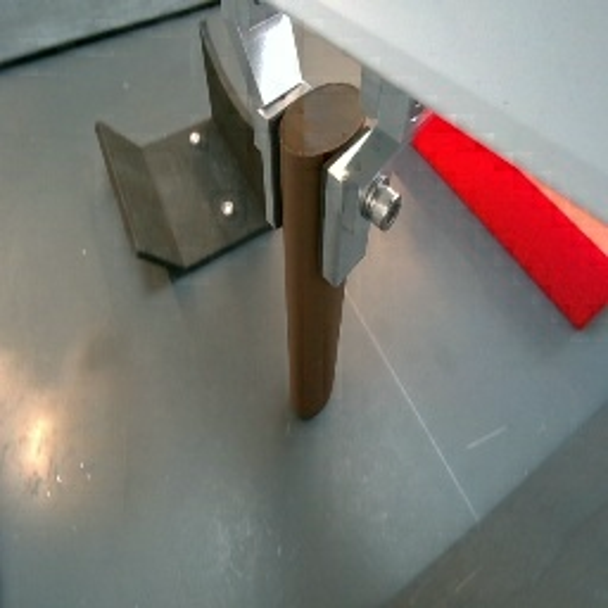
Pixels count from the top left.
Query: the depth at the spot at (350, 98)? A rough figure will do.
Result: Its depth is about 13 cm.
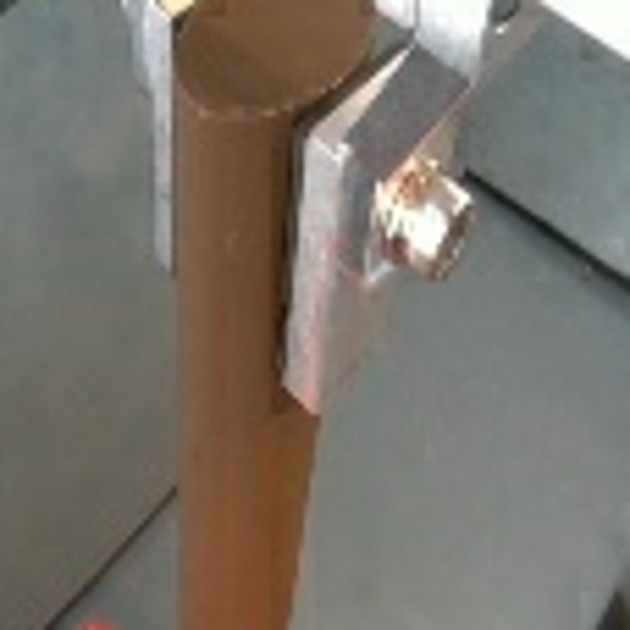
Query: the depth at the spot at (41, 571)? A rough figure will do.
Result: Its depth is about 42 cm.
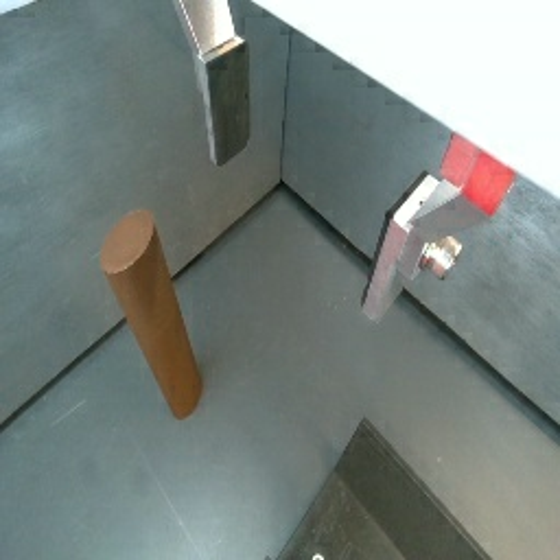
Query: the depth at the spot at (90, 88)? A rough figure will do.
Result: Its depth is about 30 cm.
